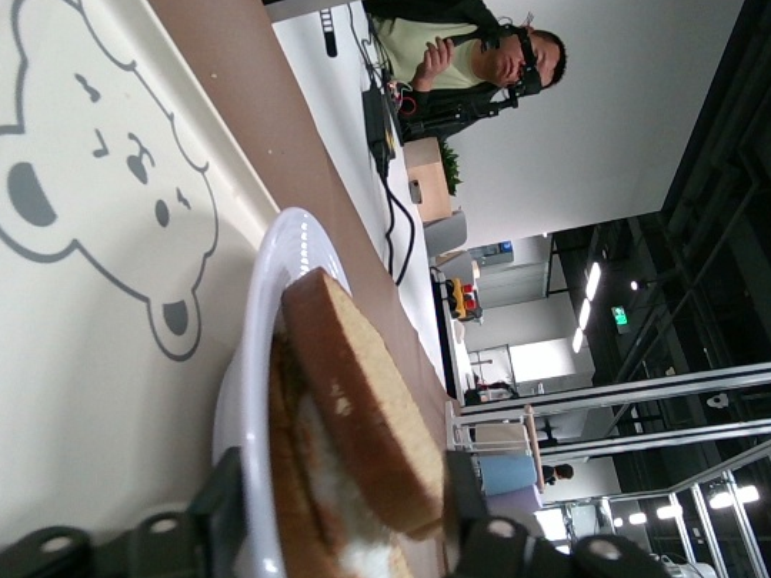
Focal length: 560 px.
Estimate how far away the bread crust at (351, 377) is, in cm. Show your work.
Physical size ≈ 9.4 cm
Edges: (302, 278), (431, 535)
Apparent size = √((431 − 302)² + (535 − 278)²) = 288 px
Depth = focal length × physical size / apparent size = 560 × 9.4 / 288 = 18.3 cm
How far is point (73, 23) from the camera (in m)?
0.177
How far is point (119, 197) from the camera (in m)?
0.185
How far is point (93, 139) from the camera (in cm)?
17.7
